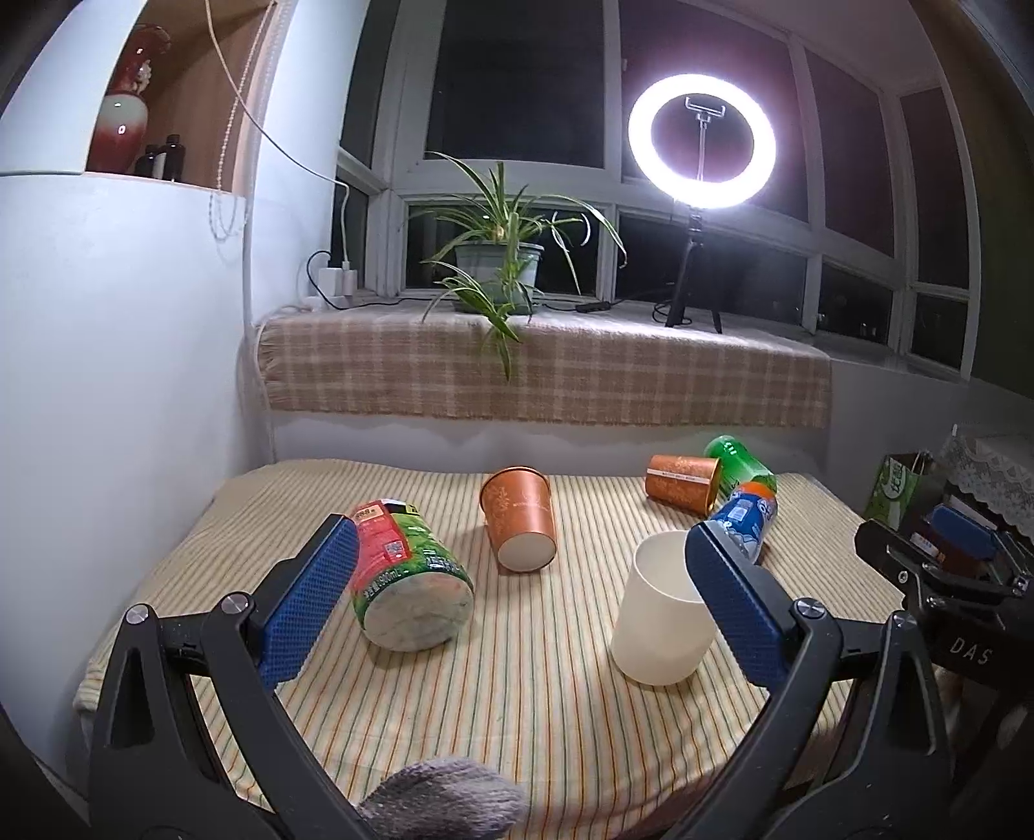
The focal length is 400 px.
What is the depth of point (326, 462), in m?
0.508
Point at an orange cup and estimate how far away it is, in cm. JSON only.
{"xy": [519, 526], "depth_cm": 32.5}
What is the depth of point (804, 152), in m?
1.060
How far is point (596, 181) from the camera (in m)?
1.124
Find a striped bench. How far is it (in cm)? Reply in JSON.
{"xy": [548, 709], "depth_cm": 20.2}
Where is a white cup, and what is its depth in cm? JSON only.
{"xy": [662, 612], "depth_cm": 19.4}
